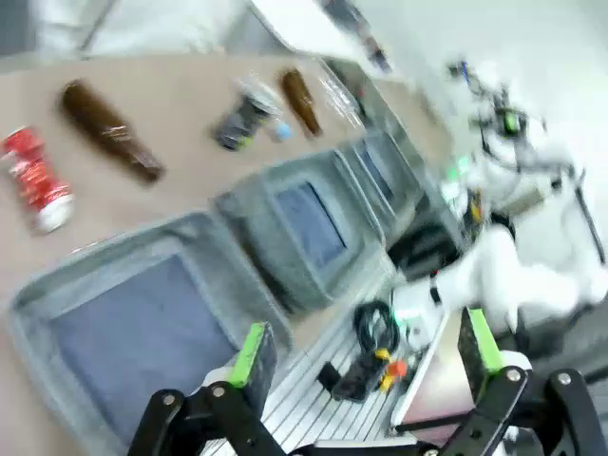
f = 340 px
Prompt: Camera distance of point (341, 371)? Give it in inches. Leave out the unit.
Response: 30.1

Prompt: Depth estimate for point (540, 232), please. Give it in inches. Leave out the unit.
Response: 109.9

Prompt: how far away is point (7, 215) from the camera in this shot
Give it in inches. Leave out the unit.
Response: 11.4

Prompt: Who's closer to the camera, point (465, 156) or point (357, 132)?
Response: point (357, 132)

